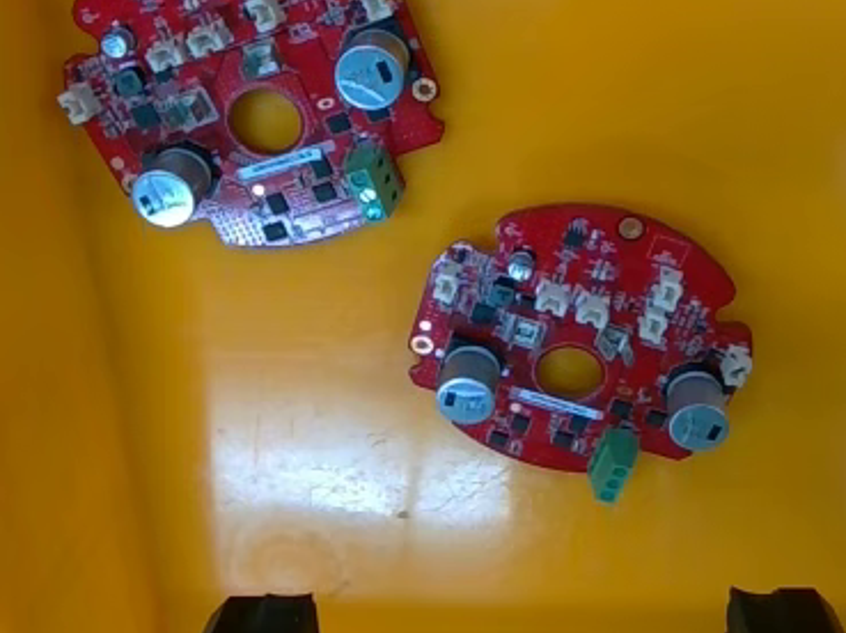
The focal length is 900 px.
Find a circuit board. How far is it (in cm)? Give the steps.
Position in the image: (177, 26)
Endpoints: (65, 75), (434, 75)
Apparent span = 434 − 65 = 369 px
Real span ≈ 9.4 cm
Distance from the camera = focal length × real span / apparent span = 900 × 9.4 / 369 = 22.9 cm
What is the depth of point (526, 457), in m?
0.270
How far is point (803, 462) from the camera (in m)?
0.272
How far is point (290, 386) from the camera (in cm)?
26.9
